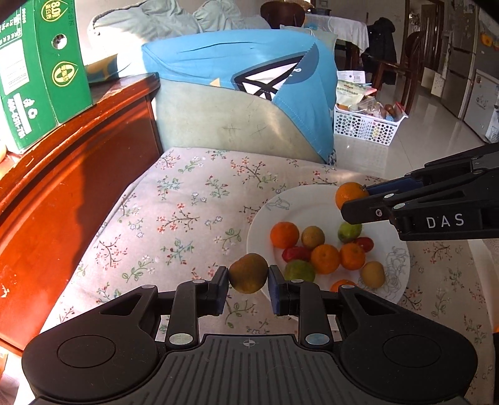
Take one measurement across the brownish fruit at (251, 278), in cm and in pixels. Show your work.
True span ≈ 2.4 cm
Edge pixels: (239, 259), (259, 289)
Apparent span = √((259 - 239)² + (289 - 259)²) = 36 px
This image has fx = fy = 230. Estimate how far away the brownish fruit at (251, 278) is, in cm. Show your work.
Distance from the camera = focal length · true span / apparent span = 230 · 2.4 / 36 = 15.3 cm
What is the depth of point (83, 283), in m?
0.234
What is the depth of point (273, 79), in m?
0.297
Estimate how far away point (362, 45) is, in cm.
160.5
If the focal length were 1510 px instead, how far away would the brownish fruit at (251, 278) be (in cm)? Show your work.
Distance from the camera = focal length · true span / apparent span = 1510 · 2.4 / 36 = 100.7 cm
